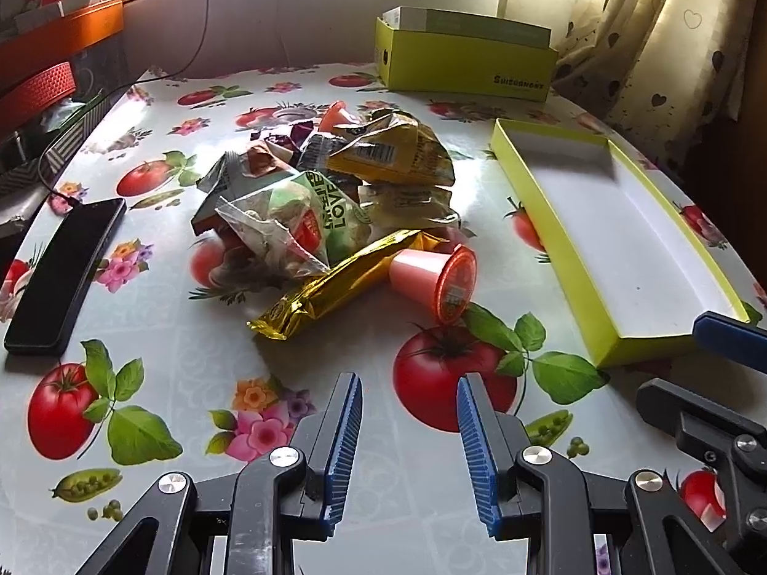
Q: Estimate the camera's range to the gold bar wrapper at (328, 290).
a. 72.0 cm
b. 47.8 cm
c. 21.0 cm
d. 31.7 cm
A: c. 21.0 cm
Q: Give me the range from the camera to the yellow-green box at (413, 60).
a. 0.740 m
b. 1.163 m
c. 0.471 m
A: c. 0.471 m
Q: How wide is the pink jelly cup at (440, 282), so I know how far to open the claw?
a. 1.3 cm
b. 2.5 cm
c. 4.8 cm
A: c. 4.8 cm
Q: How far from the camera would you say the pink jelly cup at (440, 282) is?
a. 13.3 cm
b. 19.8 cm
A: b. 19.8 cm
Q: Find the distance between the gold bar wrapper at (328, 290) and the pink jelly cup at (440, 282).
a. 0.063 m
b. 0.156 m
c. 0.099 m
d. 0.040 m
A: a. 0.063 m
